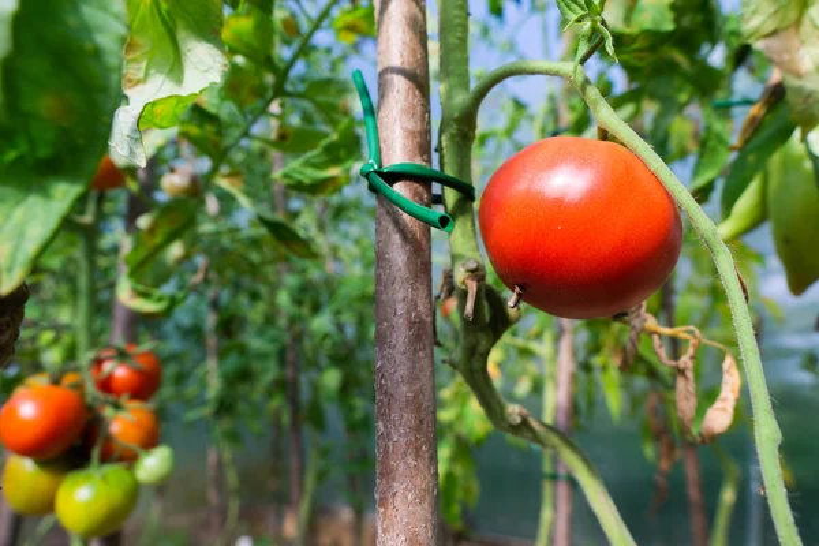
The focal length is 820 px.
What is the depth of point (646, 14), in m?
0.398
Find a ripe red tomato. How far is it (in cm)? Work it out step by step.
Position in the image: (579, 227)
Edges: (483, 194), (676, 260)
Apparent size = √((676 - 483)² + (260 - 194)²) = 204 px
True size ≈ 7.3 cm
Depth = focal length × true size / apparent size = 820 × 7.3 / 204 = 29.3 cm
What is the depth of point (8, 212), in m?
0.223
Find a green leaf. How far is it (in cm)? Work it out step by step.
Position in the image: (756, 153)
Edges: (722, 214), (786, 105)
Apparent size = √((786 - 722)² + (214 - 105)²) = 126 px
True size ≈ 6.2 cm
Depth = focal length × true size / apparent size = 820 × 6.2 / 126 = 40.3 cm
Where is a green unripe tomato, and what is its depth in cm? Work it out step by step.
Position in the image: (96, 500)
Edges: (58, 519), (135, 479)
Apparent size = √((135 - 58)² + (519 - 479)²) = 87 px
True size ≈ 5.4 cm
Depth = focal length × true size / apparent size = 820 × 5.4 / 87 = 50.9 cm
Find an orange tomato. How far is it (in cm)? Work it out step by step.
Position in the image: (128, 374)
Edges: (92, 371), (161, 376)
Apparent size = √((161 - 92)² + (376 - 371)²) = 69 px
True size ≈ 4.8 cm
Depth = focal length × true size / apparent size = 820 × 4.8 / 69 = 57.0 cm
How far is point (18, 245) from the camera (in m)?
0.220
